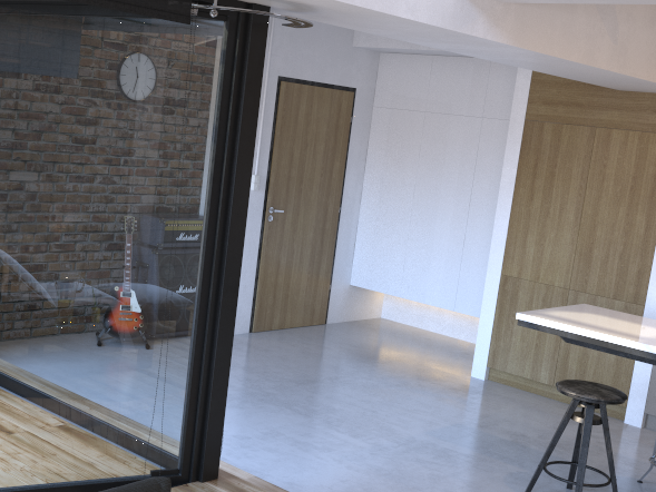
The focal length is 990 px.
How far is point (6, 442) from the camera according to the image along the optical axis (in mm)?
3806

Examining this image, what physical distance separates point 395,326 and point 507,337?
6.28 ft

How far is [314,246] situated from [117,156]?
4871 mm

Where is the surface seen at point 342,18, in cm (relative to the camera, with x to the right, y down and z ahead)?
(6, -96, 423)

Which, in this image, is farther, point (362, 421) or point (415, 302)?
point (415, 302)

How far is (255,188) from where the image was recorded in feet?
26.1

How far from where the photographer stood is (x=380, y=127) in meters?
8.91

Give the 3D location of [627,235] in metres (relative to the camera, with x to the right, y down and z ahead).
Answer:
(2.05, -0.07, 6.91)

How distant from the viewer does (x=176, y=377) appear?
4167 mm

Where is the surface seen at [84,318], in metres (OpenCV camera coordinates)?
(-0.98, 0.29, 3.90)

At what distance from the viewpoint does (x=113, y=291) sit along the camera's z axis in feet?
12.9

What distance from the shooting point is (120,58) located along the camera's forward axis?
3798mm

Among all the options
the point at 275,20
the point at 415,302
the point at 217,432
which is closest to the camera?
the point at 217,432

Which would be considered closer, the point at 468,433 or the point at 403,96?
the point at 468,433

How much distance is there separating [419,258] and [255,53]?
481 centimetres

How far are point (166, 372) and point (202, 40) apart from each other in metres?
1.38

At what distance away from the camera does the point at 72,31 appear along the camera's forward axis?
12.1 feet

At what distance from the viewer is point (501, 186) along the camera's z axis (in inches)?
296

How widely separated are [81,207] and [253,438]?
2.22 m

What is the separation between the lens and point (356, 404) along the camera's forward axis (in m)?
6.52

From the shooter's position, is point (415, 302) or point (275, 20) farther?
point (415, 302)

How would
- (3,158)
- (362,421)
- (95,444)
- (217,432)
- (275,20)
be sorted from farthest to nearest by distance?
1. (275,20)
2. (362,421)
3. (217,432)
4. (95,444)
5. (3,158)

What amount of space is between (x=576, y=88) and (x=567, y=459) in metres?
2.68
